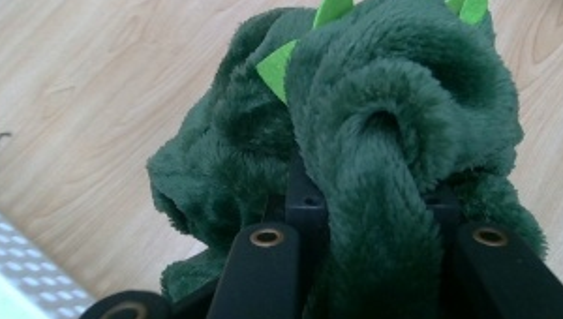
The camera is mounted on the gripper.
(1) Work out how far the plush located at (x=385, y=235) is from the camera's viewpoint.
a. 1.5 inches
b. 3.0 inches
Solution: b. 3.0 inches
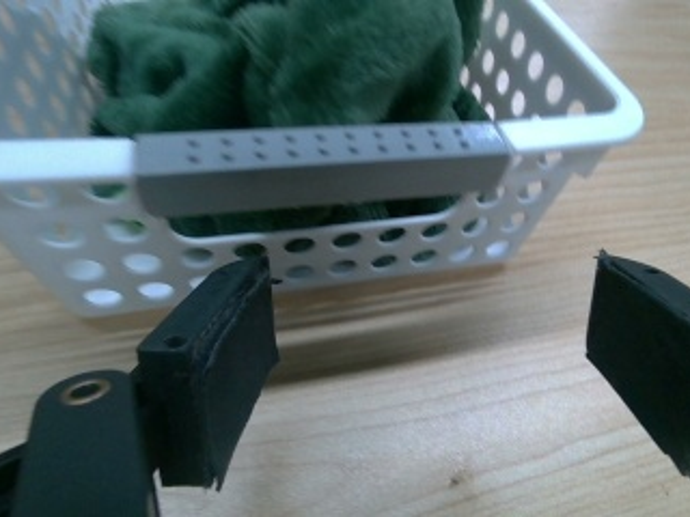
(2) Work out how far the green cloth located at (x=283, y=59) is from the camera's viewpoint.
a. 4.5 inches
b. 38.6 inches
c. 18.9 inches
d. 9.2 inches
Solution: a. 4.5 inches
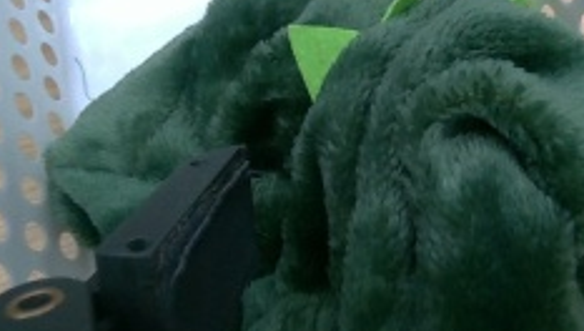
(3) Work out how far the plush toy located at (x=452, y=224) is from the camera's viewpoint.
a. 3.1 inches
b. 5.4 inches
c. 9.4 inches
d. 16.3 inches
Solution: a. 3.1 inches
